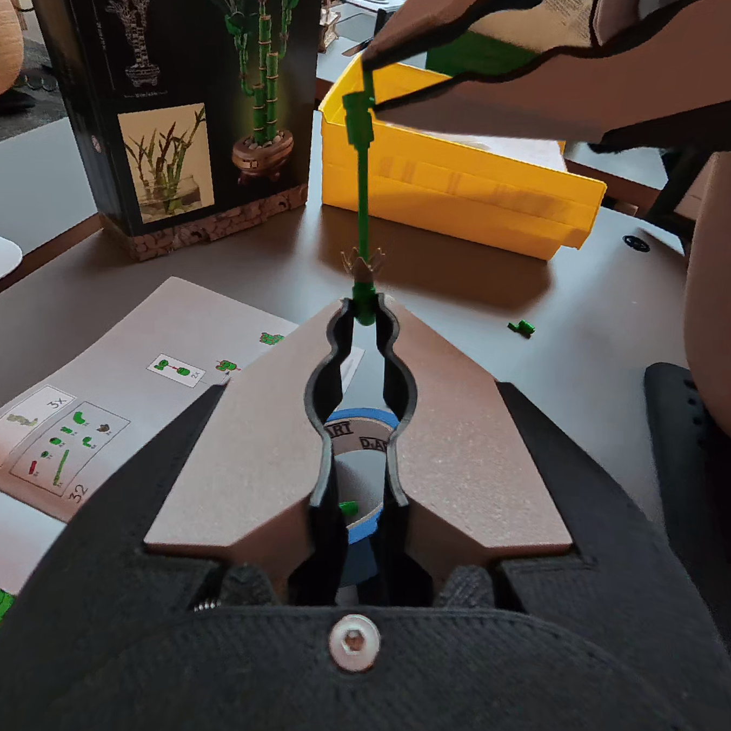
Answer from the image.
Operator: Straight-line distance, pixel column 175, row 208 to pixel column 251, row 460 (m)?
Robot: Approximately 0.343m
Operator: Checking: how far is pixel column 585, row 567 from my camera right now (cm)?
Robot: Approximately 6.3cm
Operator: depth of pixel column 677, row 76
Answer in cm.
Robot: Approximately 10.8cm
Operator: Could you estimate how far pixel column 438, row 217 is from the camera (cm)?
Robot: Approximately 46.0cm
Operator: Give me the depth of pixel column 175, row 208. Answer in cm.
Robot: Approximately 35.6cm
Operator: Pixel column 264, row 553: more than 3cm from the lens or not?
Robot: Yes
